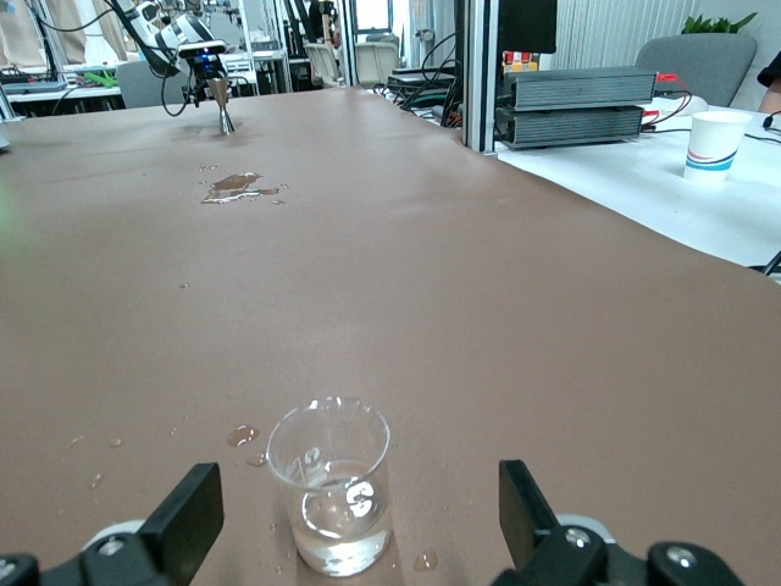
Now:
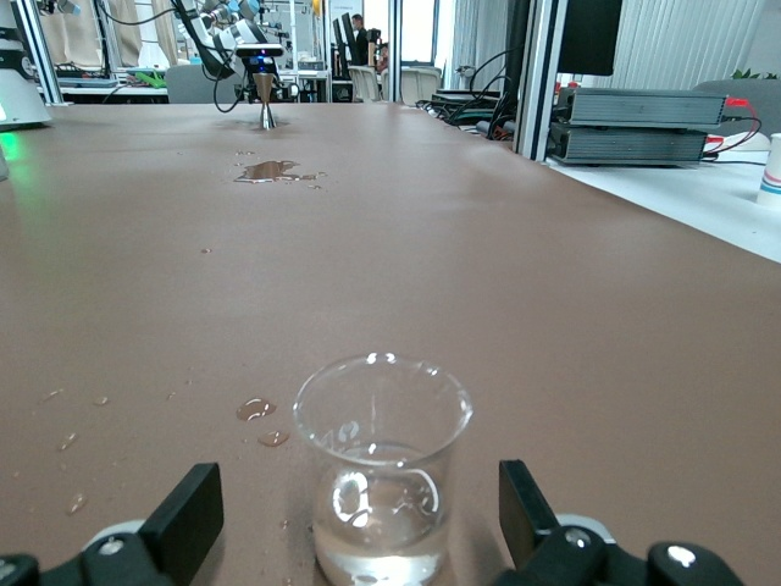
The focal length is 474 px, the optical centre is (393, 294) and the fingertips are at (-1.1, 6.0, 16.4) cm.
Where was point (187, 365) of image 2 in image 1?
[182, 402]
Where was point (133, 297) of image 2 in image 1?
[126, 341]
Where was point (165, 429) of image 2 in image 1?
[172, 460]
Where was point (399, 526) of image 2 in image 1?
[354, 520]
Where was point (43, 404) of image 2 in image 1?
[69, 451]
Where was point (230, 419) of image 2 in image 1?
[223, 446]
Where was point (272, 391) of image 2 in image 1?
[255, 418]
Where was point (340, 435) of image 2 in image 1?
[305, 459]
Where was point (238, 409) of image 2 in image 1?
[229, 437]
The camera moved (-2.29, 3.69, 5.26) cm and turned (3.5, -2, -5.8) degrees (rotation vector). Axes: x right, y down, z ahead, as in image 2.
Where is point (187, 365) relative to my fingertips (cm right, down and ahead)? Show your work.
In image 1: (182, 402)
Lens distortion: small
Without the rotation = (182, 402) rotated by (-3.5, 2, 5.8) degrees = (187, 410)
Disparity in y = 410 − 365 = 45 px
Pixels from centre = 410 − 294 = 116 px
Depth = (focal length × move down − pixels from centre × move ahead) ÷ disparity = (474 × 3.69 − 116 × 5.26) ÷ 45 = (1749.06 − 610.16) ÷ 45 = 1138.9 ÷ 45 = 25.3 cm
Right of the camera = (x − centre x) × depth ÷ focal length = (187 − 393) × 25.3 ÷ 474 = -11.0 cm
Down from the camera = (y − centre y) × depth ÷ focal length = (365 − 294) × 25.3 ÷ 474 = 3.8 cm
From the fingertips = (right, down, depth) − fingertips = (-11.0, 3.8, 25.3) − (-1.1, 6.0, 16.4) = (-9.9, -2.2, 8.9) cm
Between the fingers? no
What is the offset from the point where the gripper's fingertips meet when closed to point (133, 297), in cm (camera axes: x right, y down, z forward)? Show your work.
In image 1: (126, 341)
Lens distortion: small
Without the rotation = (126, 341) rotated by (-3.5, 2, 5.8) degrees = (141, 343)
Disparity in y = 343 − 297 = 46 px
Pixels from centre = 343 − 294 = 49 px
Depth = (focal length × move down − pixels from centre × move ahead) ÷ disparity = (474 × 3.69 − 49 × 5.26) ÷ 46 = (1749.06 − 257.74) ÷ 46 = 1491.32 ÷ 46 = 32.4 cm
Right of the camera = (x − centre x) × depth ÷ focal length = (133 − 393) × 32.4 ÷ 474 = -17.8 cm
Down from the camera = (y − centre y) × depth ÷ focal length = (297 − 294) × 32.4 ÷ 474 = 0.2 cm
From the fingertips = (right, down, depth) − fingertips = (-17.8, 0.2, 32.4) − (-1.1, 6.0, 16.4) = (-16.7, -5.8, 16.0) cm
Between the fingers? no
